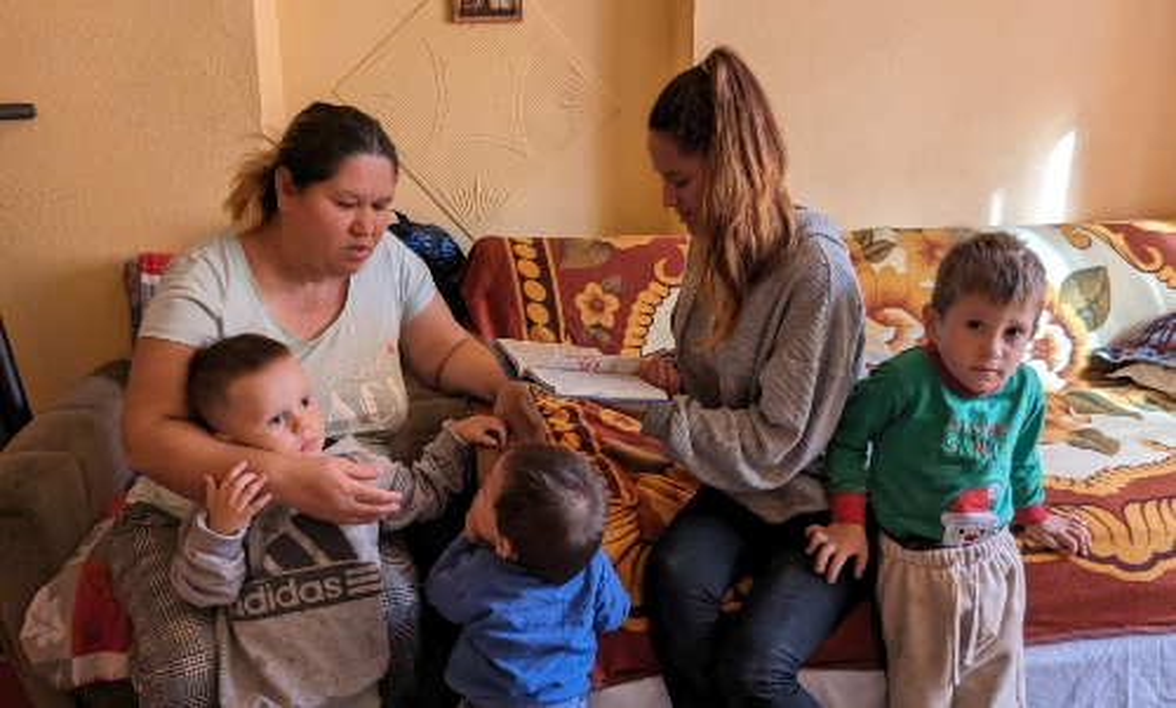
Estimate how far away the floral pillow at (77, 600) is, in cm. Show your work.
Edge pixels: (99, 522), (123, 680)
Real span ≈ 23.9 cm
Apparent span = √((123 − 99)² + (680 − 522)²) = 160 px
Focal length ≈ 930 px
Distance = focal length × real span / apparent span = 930 × 23.9 / 160 = 138.9 cm
